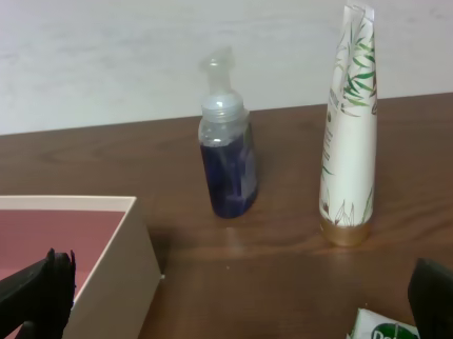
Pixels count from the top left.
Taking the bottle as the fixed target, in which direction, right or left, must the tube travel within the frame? left
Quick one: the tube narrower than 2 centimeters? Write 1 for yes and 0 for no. 0
